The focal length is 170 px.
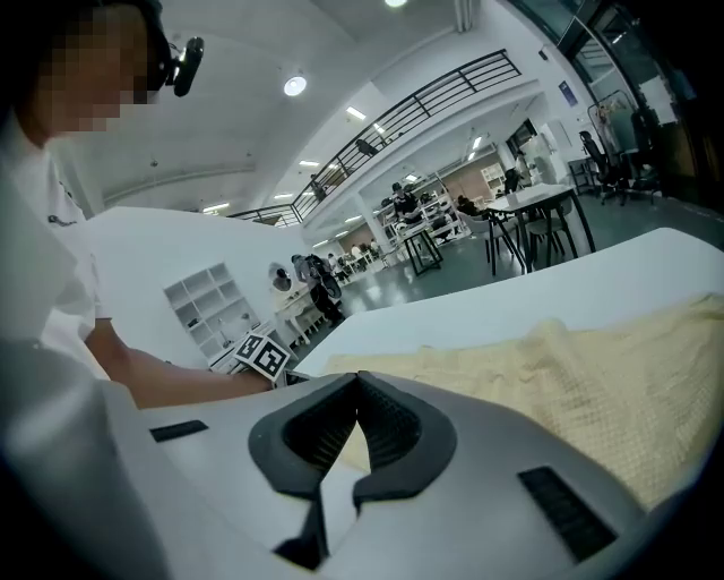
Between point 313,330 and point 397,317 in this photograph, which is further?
point 313,330

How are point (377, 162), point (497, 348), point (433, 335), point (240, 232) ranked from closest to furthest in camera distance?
point (497, 348)
point (433, 335)
point (240, 232)
point (377, 162)

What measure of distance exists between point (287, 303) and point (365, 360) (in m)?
2.817

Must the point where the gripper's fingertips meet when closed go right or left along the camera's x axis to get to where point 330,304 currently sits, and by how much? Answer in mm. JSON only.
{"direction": "left", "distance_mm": 474}

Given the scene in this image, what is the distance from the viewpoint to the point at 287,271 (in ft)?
11.024

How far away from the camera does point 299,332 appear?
2.824 m

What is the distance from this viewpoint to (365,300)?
336.5 centimetres

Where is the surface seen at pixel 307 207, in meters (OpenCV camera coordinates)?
(-1.880, -2.884, 5.863)

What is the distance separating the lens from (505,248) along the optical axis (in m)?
2.052

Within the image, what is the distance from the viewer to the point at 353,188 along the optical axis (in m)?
4.452

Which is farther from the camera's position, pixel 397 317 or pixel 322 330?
pixel 322 330

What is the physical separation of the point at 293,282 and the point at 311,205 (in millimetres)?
3752

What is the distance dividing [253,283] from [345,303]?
6.647ft

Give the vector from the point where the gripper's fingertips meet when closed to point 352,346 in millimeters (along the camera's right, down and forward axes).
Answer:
(-11, 130, 401)

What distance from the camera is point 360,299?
3.655 meters

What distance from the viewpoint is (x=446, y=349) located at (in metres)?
0.288

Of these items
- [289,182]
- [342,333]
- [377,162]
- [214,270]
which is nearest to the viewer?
[342,333]

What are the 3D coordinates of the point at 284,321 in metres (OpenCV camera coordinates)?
(-1.310, 0.623, 2.880)

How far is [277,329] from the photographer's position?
2.731m

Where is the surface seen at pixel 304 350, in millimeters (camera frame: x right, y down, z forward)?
(-869, 1051, 2632)

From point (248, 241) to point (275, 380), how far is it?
330.5 centimetres

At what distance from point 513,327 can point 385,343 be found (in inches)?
11.43

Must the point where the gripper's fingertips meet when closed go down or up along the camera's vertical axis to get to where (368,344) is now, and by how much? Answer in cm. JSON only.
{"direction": "down", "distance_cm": 11.1}

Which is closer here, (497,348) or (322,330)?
(497,348)

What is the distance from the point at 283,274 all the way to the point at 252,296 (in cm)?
80.9

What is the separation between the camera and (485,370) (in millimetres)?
200

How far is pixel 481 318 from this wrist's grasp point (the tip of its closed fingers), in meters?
0.342
